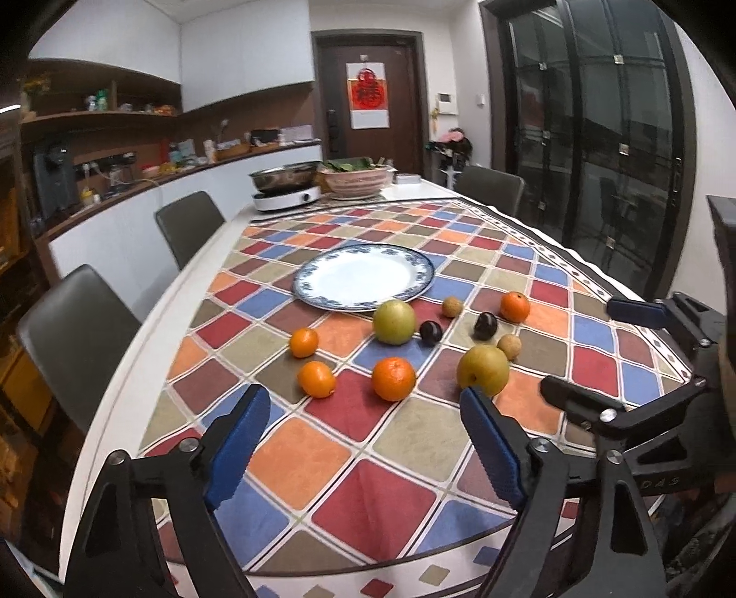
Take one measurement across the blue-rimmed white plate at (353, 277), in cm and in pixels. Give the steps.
Actual size ≈ 21.6 cm
Edges: (293, 282), (434, 273)
Size in pixels = √((434 − 293)² + (282 − 273)²) = 141 px
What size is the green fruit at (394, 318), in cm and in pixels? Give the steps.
Actual size ≈ 4.8 cm
Edges: (394, 299), (394, 344)
Size in pixels = 344 − 299 = 45 px
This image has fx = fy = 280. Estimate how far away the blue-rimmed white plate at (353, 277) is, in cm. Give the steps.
Distance = focal length × actual size ÷ size in pixels = 280 × 21.6 ÷ 141 = 42.9 cm
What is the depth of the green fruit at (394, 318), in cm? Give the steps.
Distance = focal length × actual size ÷ size in pixels = 280 × 4.8 ÷ 45 = 29.9 cm
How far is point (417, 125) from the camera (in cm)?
215.2
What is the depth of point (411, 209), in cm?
78.9
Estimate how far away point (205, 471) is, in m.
0.061
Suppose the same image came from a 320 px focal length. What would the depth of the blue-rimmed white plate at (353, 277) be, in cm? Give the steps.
Distance = focal length × actual size ÷ size in pixels = 320 × 21.6 ÷ 141 = 49.0 cm
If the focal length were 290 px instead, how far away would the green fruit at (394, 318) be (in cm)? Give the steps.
Distance = focal length × actual size ÷ size in pixels = 290 × 4.8 ÷ 45 = 30.9 cm
